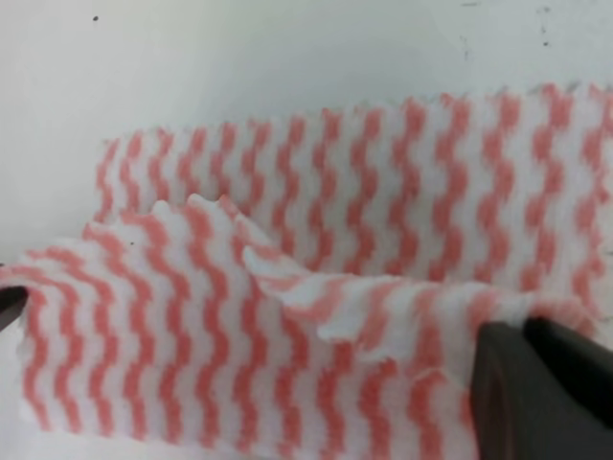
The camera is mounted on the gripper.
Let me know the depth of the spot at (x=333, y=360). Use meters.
0.161 meters.
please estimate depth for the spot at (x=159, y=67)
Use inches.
9.3 inches.
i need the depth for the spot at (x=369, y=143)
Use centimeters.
19.5 centimeters.
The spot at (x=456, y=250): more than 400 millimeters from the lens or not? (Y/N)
N.
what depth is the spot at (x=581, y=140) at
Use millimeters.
173 millimeters.
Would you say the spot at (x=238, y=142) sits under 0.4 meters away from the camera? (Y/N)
Y.
